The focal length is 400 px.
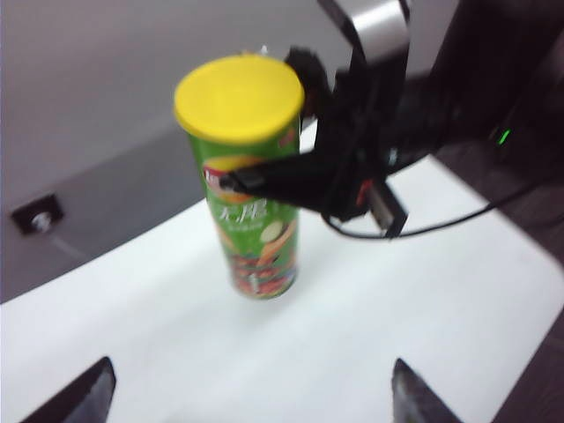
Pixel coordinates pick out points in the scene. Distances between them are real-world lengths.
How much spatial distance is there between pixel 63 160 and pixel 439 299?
2.329 ft

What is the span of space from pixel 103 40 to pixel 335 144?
576 mm

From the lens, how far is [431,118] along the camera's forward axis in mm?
264

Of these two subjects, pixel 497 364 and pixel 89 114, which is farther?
pixel 89 114

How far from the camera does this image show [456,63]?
0.257m

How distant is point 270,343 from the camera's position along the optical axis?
0.459 m

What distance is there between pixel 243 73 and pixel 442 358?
1.360ft

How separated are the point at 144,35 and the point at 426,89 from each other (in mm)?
592

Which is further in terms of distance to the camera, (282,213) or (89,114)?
(89,114)

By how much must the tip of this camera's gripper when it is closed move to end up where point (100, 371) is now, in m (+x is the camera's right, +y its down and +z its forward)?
(-0.032, -0.003, -0.007)

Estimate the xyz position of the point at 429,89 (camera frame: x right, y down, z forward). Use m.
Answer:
(0.094, -0.082, 0.269)

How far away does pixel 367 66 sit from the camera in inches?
8.24

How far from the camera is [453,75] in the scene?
26.2cm

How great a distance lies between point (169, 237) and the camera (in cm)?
50.8

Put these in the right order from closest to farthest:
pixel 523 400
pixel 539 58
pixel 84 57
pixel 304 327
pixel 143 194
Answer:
pixel 539 58
pixel 304 327
pixel 84 57
pixel 143 194
pixel 523 400

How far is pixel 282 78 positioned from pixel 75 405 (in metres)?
0.204

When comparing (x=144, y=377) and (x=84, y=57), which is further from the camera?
(x=84, y=57)

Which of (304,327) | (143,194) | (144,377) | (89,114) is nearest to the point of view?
(144,377)

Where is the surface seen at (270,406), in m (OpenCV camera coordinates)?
(-0.020, 0.205, 0.424)

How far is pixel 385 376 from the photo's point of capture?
0.461 meters

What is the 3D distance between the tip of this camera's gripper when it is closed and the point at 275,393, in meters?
0.371

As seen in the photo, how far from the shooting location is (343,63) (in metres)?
1.227

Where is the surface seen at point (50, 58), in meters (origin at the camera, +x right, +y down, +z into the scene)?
(-0.366, -0.236, 0.615)

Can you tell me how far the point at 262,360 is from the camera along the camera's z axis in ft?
1.468

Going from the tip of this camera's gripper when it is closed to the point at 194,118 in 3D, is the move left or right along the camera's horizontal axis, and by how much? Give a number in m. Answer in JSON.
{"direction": "left", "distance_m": 0.041}

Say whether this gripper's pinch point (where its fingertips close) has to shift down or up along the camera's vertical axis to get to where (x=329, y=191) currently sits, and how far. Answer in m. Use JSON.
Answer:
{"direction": "up", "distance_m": 0.050}

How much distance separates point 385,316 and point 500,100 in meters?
0.315
